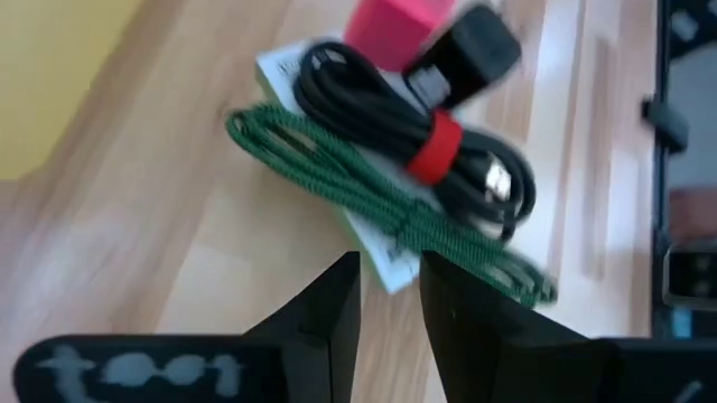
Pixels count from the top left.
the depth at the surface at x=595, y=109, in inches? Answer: 11.4 in
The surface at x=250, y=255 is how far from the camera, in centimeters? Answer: 16.6 cm
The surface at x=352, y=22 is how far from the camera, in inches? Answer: 6.2 in
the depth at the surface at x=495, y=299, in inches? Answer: 2.9 in
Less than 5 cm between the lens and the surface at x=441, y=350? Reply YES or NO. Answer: NO
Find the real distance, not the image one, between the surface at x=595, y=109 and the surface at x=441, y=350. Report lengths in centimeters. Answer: 28.7 cm
